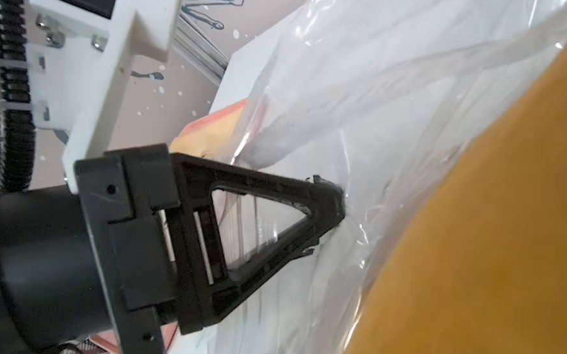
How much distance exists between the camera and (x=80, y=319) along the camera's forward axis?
158mm

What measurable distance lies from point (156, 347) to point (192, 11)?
820 mm

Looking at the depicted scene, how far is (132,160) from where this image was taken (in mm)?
146

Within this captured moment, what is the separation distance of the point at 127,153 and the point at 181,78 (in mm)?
789

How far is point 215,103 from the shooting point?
0.830m

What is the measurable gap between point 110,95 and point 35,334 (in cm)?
8.3

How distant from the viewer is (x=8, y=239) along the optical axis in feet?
0.513

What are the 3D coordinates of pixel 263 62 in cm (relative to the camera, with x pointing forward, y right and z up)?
(75.2, -2.7, 16.6)

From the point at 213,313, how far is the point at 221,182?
49 millimetres

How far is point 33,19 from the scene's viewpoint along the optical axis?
0.598 ft

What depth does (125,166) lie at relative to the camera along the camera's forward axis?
14.5 cm

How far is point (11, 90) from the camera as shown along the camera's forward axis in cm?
17.7

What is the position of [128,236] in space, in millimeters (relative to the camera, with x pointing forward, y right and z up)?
(141, -48, -18)

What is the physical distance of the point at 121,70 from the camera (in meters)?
0.175

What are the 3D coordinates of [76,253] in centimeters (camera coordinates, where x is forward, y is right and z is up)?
(15.6, -7.1, -2.6)

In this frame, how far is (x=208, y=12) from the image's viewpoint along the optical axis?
86.8 cm
